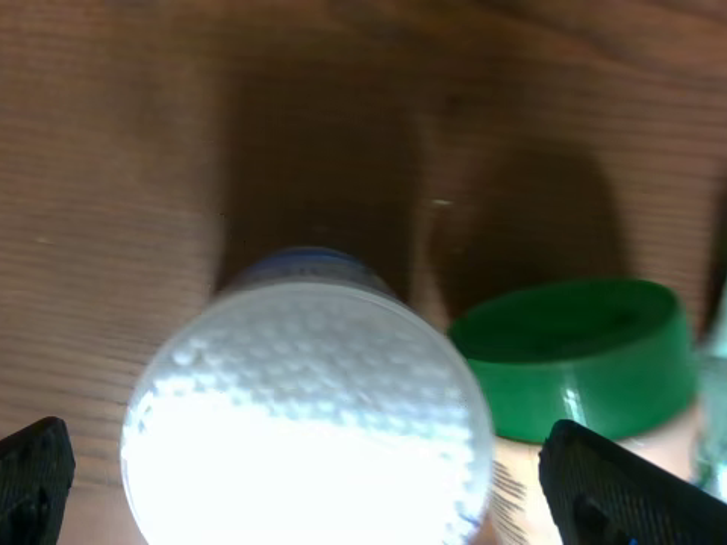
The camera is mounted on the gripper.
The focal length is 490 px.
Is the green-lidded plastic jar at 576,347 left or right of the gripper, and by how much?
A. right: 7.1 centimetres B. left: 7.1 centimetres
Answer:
A. right: 7.1 centimetres
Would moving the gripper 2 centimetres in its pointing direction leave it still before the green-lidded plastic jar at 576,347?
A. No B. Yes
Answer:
B. Yes
